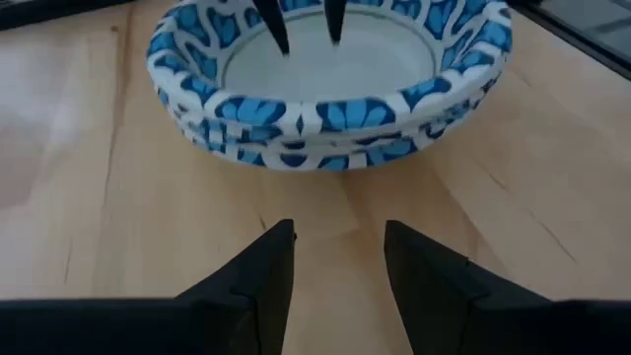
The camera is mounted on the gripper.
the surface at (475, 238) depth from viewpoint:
15 cm
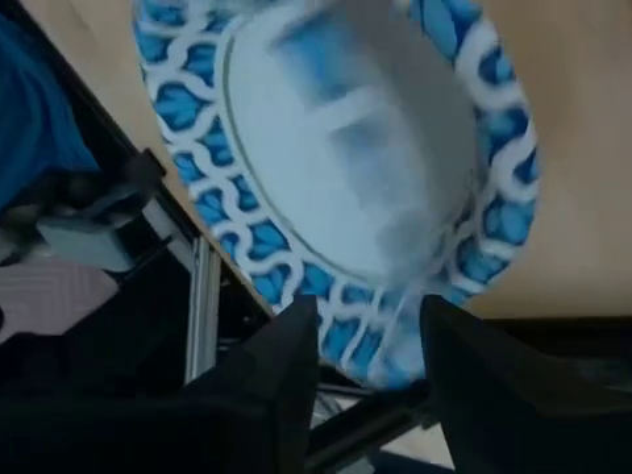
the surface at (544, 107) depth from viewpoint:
16 cm
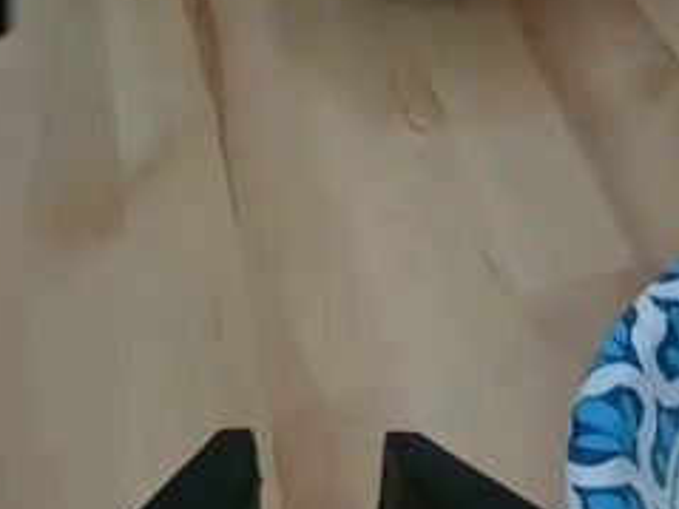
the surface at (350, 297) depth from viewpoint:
34 cm
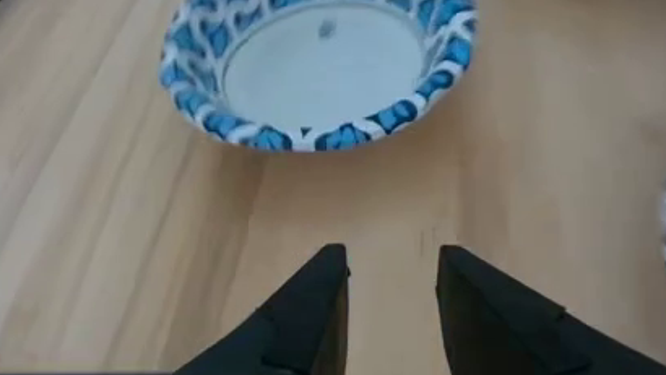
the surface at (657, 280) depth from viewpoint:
23 cm
